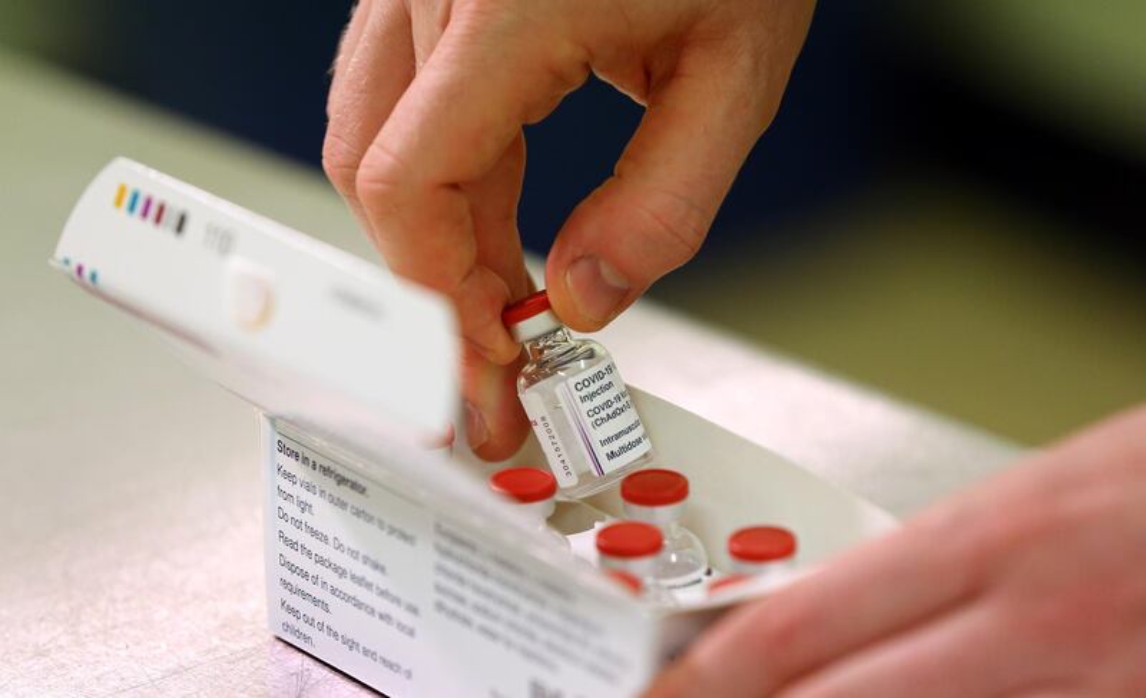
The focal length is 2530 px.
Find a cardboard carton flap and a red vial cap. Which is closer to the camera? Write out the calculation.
Cardboard carton flap: at (267, 307), depth: about 50.6 cm
Red vial cap: at (655, 488), depth: about 57.2 cm
Depths: 50.6 < 57.2
Closer to the camera: cardboard carton flap
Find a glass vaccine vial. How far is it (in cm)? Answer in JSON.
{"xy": [575, 402], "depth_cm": 60.6}
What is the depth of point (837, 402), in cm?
79.9
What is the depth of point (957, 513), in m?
0.50
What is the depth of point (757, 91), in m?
0.66
